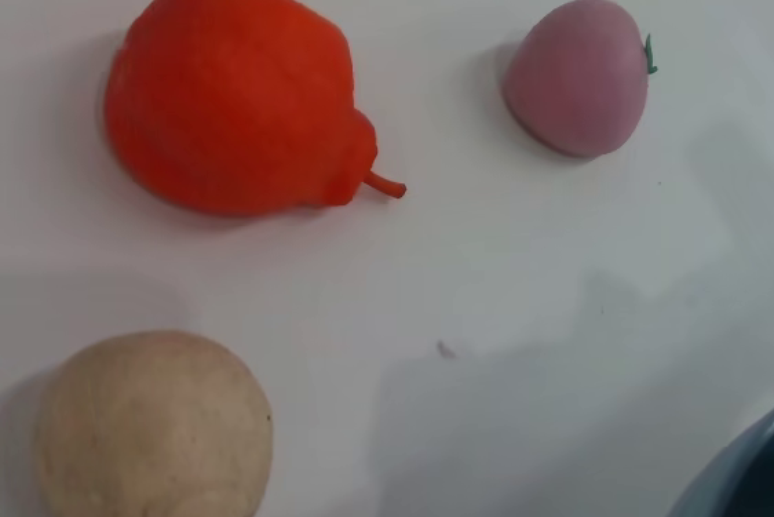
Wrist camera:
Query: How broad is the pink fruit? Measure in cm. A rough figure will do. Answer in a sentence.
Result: To fit around the pink fruit, the fingers should spread 6 cm.
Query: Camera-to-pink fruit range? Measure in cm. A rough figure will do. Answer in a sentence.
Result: The pink fruit lies at roughly 32 cm from the camera.
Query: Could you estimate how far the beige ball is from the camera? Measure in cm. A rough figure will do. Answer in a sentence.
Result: Looking through the camera, the beige ball is about 20 cm away.
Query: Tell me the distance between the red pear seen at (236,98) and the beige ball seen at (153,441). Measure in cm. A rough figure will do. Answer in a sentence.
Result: The distance separating the red pear and the beige ball is roughly 10 cm.
